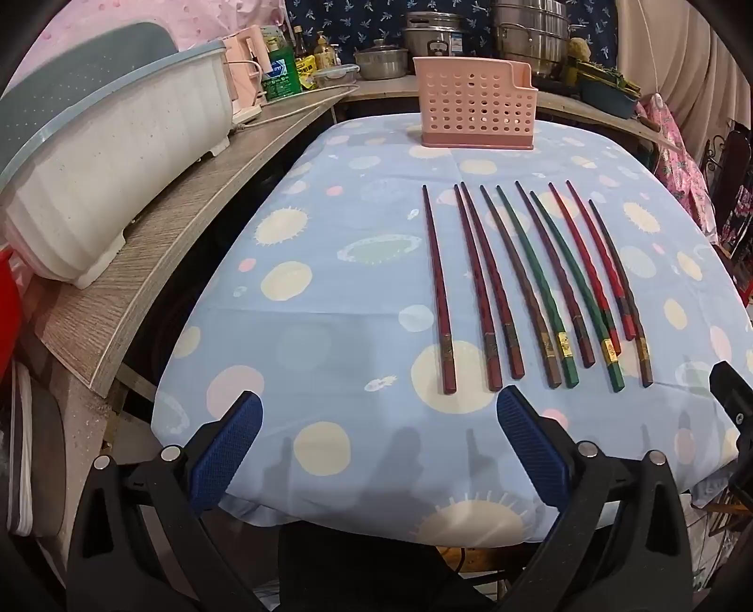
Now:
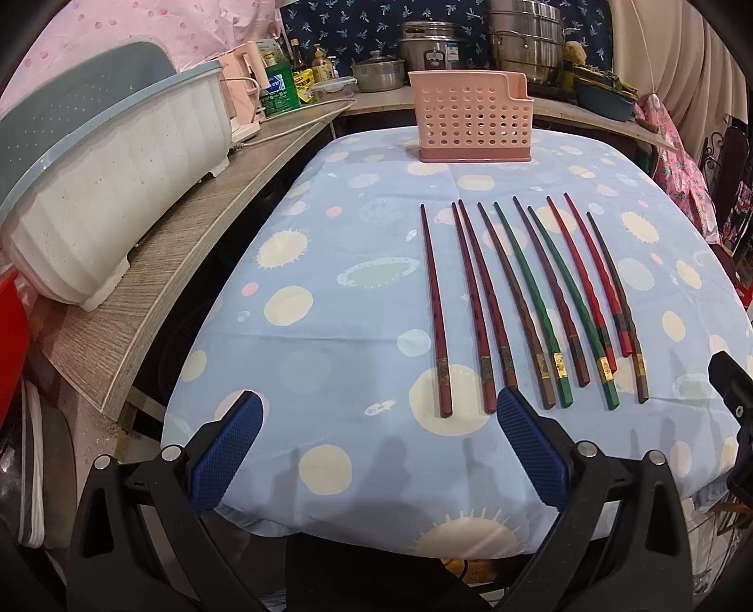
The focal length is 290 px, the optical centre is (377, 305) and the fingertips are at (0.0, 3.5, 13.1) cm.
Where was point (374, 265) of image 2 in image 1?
[375, 241]
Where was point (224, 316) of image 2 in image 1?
[220, 292]
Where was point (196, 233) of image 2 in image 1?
[194, 208]
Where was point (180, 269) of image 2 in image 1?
[177, 242]
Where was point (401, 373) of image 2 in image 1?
[403, 348]
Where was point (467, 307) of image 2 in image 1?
[470, 284]
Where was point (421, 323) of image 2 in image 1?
[424, 299]
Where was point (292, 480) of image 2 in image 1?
[285, 459]
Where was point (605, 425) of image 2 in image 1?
[611, 407]
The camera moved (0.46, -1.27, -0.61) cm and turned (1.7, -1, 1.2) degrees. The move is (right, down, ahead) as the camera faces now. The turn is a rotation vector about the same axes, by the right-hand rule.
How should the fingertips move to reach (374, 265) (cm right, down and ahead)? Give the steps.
Match in image 1: (375, 241)
Lens distortion: small
Without the rotation = (375, 241) rotated by (-1.7, 1, -1.2) degrees = (379, 250)
Parallax in y = 250 - 265 = -15 px
Pixels from centre = 250 - 305 = -55 px
Depth = (focal length * move down - pixels from centre * move ahead) / parallax = (290 * (-1.27) - (-55) * (-0.61)) / (-15) = (-368.3 - 33.55) / (-15) = -401.85 / (-15) = 26.8 cm
Right of the camera = (x - centre x) * depth / focal length = (374 - 377) * 26.8 / 290 = -0.3 cm
Down from the camera = (y - centre y) * depth / focal length = (265 - 305) * 26.8 / 290 = -3.7 cm
Offset = (right, down, depth) - fingertips = (-0.3, -3.7, 26.8) - (0.0, 3.5, 13.1) = (-0.3, -7.2, 13.7) cm
Would closing now pinch that exact spot? no
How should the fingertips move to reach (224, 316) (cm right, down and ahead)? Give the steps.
Match in image 1: (220, 292)
Lens distortion: too large to triangulate
Estimated depth: about 26.0 cm
Right of the camera: about -15.2 cm
Down from the camera: about 1.1 cm
Offset = (right, down, depth) - fingertips = (-15.2, 1.1, 26.0) - (0.0, 3.5, 13.1) = (-15.2, -2.4, 12.9) cm
Would closing now pinch that exact spot? no
